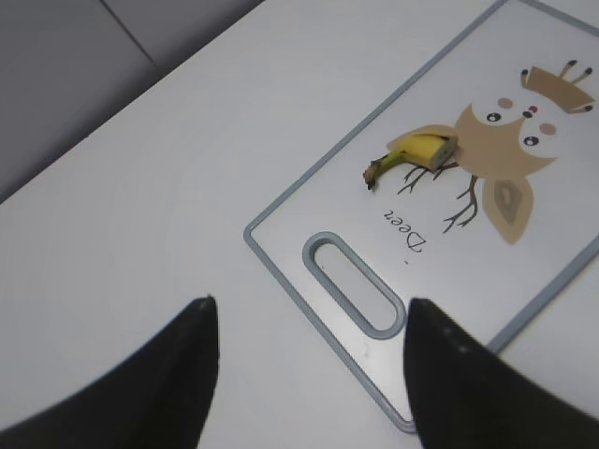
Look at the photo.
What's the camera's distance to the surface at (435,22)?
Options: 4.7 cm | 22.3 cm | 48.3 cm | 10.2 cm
48.3 cm
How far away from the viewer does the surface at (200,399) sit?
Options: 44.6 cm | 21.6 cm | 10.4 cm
10.4 cm
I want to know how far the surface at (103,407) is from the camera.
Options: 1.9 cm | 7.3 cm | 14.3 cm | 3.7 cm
7.3 cm
